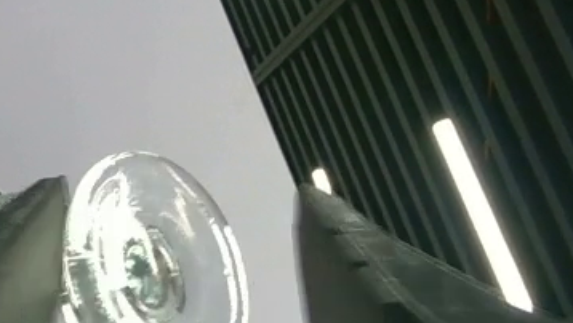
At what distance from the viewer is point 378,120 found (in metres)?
2.912

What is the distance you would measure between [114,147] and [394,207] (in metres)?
2.147

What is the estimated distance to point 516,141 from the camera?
2293 mm

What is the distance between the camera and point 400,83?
2.695m

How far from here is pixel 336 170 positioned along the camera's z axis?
3.346m

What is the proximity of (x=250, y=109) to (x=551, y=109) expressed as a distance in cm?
122.9

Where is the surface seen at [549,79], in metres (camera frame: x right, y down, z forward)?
(0.728, -0.236, 2.038)

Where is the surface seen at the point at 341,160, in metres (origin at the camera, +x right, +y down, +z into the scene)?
(0.243, -0.010, 3.280)

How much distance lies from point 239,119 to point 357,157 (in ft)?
6.872

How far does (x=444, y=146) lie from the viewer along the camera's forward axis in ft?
8.464

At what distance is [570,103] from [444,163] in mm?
654

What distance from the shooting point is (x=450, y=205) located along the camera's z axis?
2687 millimetres

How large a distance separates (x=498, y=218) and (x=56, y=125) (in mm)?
1815

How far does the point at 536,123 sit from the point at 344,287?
2206mm

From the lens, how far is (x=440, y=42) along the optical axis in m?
2.398

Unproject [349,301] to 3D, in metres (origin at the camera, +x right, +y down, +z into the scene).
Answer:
(0.008, 0.019, 0.098)

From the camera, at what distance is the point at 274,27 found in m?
3.401

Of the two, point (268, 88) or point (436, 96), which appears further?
point (268, 88)

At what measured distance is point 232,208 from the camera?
3.449 feet
